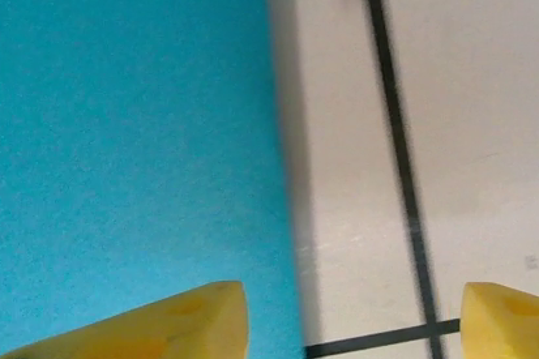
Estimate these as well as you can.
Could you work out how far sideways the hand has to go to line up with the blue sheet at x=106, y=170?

Left by 2.0 inches

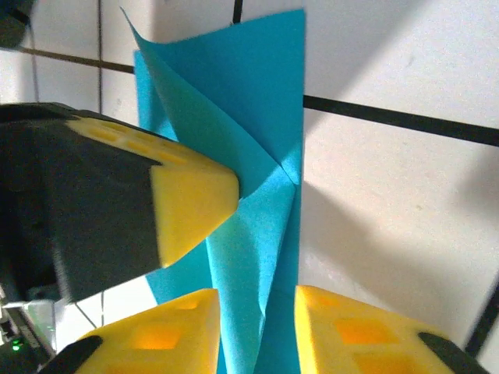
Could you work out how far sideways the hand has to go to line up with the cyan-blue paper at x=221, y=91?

Left by 0.5 inches

